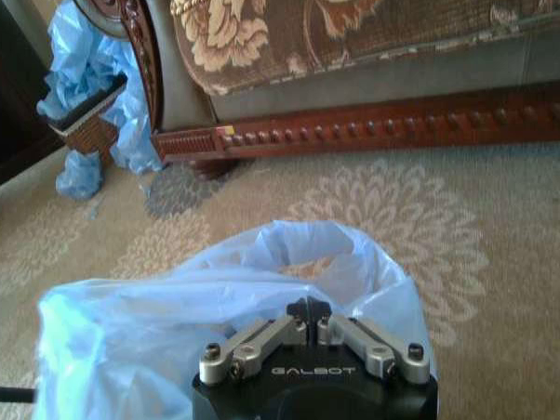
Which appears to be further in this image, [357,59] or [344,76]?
[344,76]

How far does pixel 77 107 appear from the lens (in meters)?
1.25

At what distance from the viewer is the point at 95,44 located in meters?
1.20

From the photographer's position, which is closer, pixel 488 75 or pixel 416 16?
pixel 416 16

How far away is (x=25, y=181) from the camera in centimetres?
154.9

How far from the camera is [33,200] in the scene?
137.7 centimetres

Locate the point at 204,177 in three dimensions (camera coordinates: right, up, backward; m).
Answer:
(-0.250, 0.082, -1.009)

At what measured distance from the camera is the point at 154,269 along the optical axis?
828 millimetres

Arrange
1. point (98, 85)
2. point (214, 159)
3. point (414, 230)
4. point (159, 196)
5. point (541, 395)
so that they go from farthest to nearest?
point (98, 85)
point (159, 196)
point (214, 159)
point (414, 230)
point (541, 395)

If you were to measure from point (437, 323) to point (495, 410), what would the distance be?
0.12 meters

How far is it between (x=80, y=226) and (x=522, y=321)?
127.3 cm

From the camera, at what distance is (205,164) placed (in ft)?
3.18

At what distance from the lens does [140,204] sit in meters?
1.06

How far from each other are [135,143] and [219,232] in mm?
484

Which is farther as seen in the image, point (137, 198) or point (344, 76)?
point (137, 198)

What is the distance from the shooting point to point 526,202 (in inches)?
22.40

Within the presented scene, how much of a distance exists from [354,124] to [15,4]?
6.867 ft

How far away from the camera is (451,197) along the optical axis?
2.082 ft

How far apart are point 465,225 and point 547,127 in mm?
180

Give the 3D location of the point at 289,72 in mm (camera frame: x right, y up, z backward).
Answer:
(19, 195, -572)

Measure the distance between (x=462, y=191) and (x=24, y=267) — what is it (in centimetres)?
134.4

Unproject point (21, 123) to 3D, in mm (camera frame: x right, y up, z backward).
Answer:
(-1422, 359, -1696)

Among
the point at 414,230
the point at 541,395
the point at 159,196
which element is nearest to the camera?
the point at 541,395
